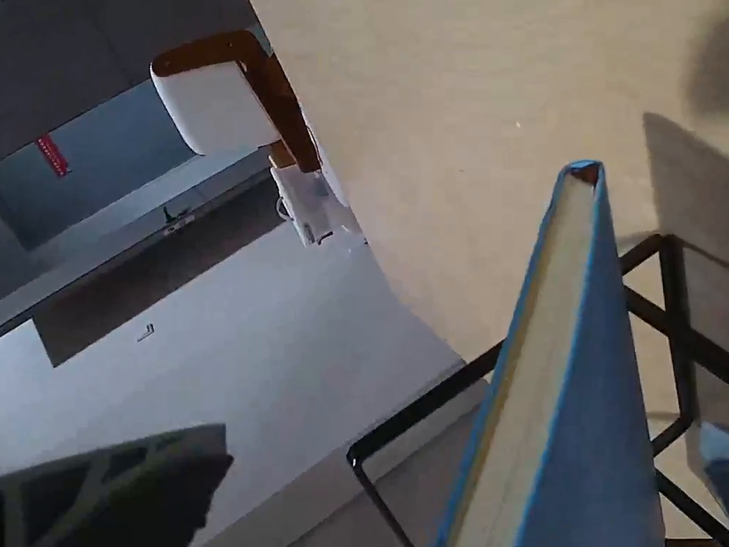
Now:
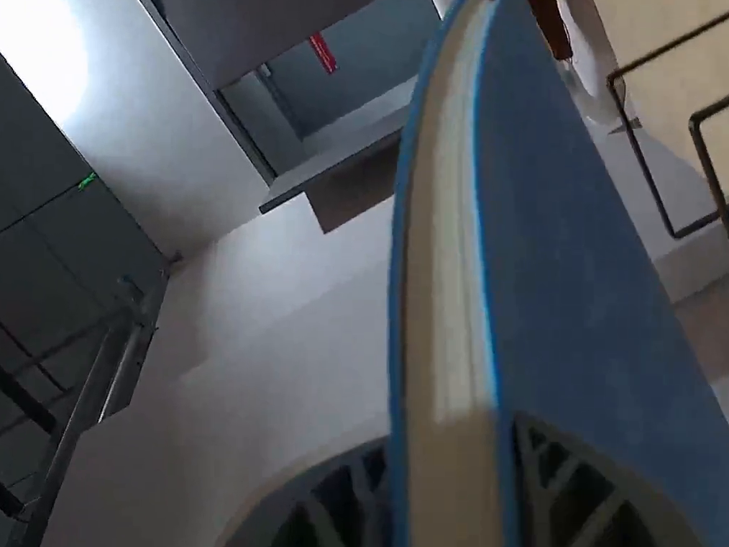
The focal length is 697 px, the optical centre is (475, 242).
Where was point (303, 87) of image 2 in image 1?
[31, 193]
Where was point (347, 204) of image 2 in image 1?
[79, 331]
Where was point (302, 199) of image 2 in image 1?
[27, 328]
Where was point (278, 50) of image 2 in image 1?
out of view
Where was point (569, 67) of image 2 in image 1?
[320, 177]
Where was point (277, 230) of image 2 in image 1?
out of view
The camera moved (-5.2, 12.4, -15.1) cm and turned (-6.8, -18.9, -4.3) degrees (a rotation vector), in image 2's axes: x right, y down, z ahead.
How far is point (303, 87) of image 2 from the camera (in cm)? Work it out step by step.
In image 1: (31, 193)
Lens distortion: too large to triangulate
Depth ≈ 594.6 cm
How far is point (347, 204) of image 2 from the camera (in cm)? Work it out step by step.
In image 1: (79, 331)
Lens distortion: too large to triangulate
Depth ≈ 390.9 cm
